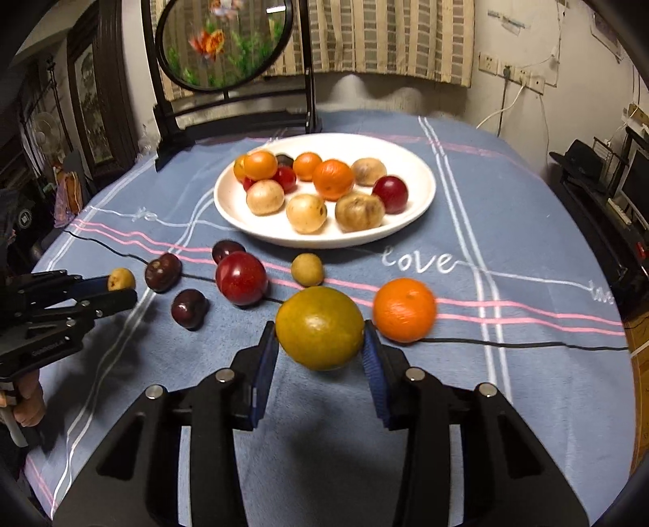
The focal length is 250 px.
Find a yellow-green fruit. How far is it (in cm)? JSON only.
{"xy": [319, 324], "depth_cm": 9.7}
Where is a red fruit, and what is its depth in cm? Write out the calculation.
Location: (390, 189)
Edges: (381, 177), (404, 210)
Size in pixels = sqrt((404 - 381)^2 + (210 - 177)^2) = 40 px
Actual size: about 4.0 cm
Distance = focal length * actual size / size in pixels = 250 * 4.0 / 40 = 25.0 cm
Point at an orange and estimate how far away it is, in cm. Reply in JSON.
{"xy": [404, 311], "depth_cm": 14.6}
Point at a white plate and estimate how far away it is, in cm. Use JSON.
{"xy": [345, 147], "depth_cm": 34.5}
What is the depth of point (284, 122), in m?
0.420
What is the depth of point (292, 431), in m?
0.126
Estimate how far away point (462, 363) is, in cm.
14.1
